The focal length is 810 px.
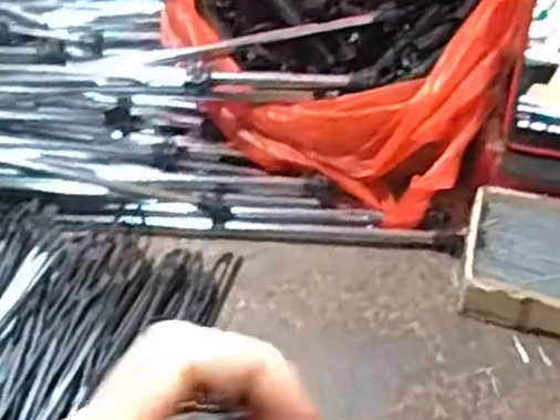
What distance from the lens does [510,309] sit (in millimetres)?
499

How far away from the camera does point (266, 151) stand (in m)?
0.575

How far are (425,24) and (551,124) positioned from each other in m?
0.113

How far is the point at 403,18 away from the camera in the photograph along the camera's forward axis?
576 millimetres

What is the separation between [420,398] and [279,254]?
0.461 feet

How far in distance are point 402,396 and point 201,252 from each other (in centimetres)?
17.1

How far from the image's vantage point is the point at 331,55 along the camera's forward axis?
59.4cm

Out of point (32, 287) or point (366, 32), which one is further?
point (366, 32)

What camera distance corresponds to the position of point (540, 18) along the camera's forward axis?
1.664ft

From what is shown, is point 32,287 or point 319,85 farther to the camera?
point 319,85

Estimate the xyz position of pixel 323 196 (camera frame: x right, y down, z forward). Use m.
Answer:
(0.031, -0.009, 0.570)

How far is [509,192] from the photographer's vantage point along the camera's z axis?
546 mm

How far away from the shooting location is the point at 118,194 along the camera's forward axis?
1.769 feet

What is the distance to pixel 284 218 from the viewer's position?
56.8cm

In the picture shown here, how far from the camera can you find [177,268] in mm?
536

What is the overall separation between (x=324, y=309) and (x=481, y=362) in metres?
0.106

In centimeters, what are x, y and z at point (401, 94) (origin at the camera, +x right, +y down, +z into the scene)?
(8.0, -7.6, 53.0)

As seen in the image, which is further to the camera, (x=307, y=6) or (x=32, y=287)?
(x=307, y=6)

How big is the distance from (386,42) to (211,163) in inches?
6.08

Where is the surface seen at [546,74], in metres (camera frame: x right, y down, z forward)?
(0.174, -0.088, 0.517)

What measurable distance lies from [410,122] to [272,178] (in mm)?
112
